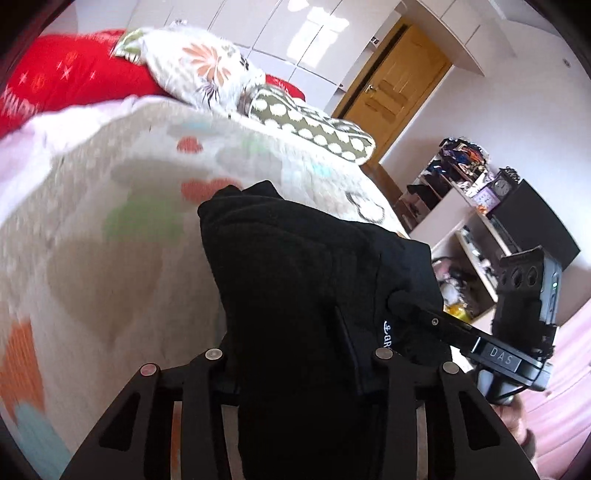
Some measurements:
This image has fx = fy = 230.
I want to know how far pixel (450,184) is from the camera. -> The camera is 1.653 meters from pixel (450,184).
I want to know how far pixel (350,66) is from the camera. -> The camera is 1.457 meters from pixel (350,66).
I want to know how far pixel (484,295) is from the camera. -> The camera is 1.298 meters from pixel (484,295).
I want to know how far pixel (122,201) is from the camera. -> The camera is 0.206 meters from pixel (122,201).
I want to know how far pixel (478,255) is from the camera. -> The camera is 1.329 meters from pixel (478,255).
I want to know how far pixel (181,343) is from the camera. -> The camera is 0.158 meters from pixel (181,343).
